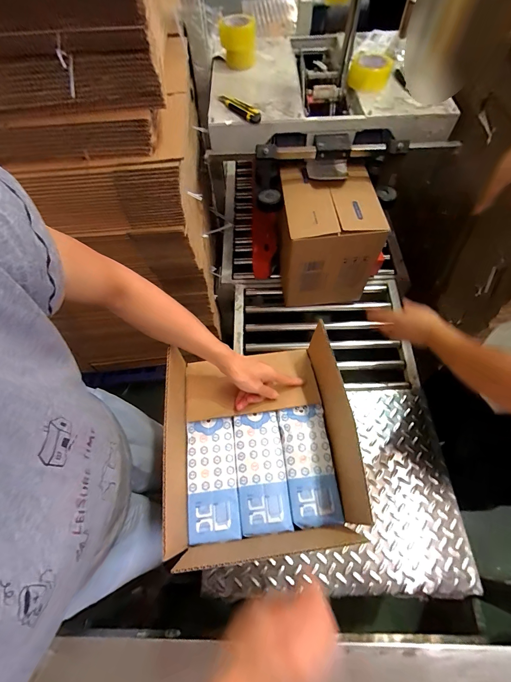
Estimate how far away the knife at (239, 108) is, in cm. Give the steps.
Opposite edges: (218, 98), (261, 119)
Real size across the view ≈ 14.0 cm
Apparent size = √((261 − 218)² + (119 − 98)²) = 48 px
Focal length ≈ 310 px
Depth = focal length × real size ÷ apparent size = 310 × 14.0 ÷ 48 = 90.4 cm
